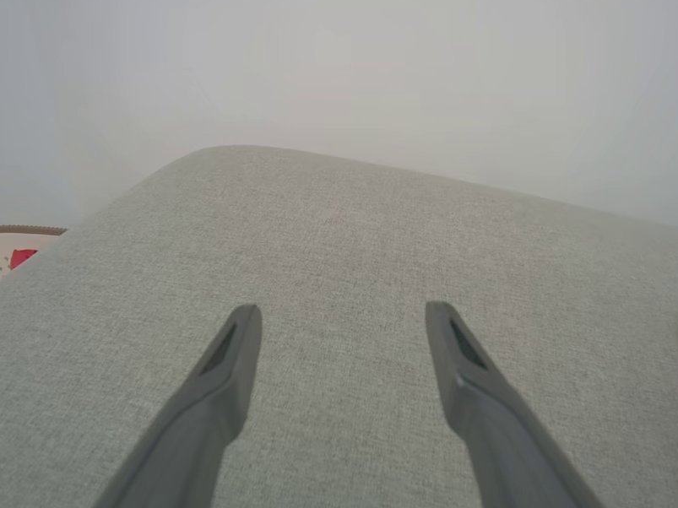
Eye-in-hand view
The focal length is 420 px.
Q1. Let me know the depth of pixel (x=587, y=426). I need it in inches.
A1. Depth: 8.2 inches.

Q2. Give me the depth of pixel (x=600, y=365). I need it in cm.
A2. Roughly 23.5 centimetres.

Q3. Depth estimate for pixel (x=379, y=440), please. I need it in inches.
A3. It's about 8.1 inches away.

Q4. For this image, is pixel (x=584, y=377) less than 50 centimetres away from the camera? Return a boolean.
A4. true

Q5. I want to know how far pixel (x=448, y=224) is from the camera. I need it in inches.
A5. 13.3 inches.

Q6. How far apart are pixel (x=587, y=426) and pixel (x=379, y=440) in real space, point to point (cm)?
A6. Around 10.8 centimetres, point to point.

